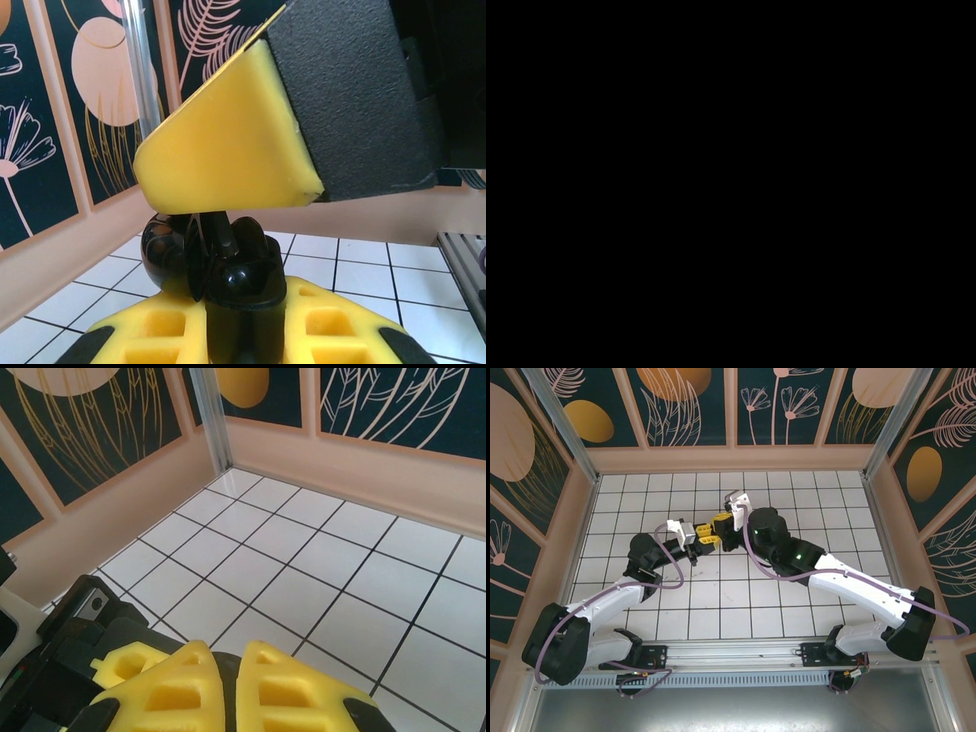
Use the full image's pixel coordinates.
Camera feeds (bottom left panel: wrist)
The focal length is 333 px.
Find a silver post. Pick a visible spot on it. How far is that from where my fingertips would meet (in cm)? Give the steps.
Where the fingertips would meet: pixel (230, 663), depth ~ 9.3 cm
Silver post: pixel (204, 404), depth ~ 76.9 cm
Forward = object depth - fingertip depth = 76.9 - 9.3 = 67.6 cm
Right of the fingertips ~ -4.3 cm
Down from the fingertips ~ -35.2 cm
Straight-line distance = sqrt(forward**2 + right**2 + down**2) = sqrt(67.6**2 + (-4.3)**2 + (-35.2)**2) = 76.3 cm
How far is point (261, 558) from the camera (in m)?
0.579
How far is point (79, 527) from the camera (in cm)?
66.8
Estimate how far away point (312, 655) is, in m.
0.432
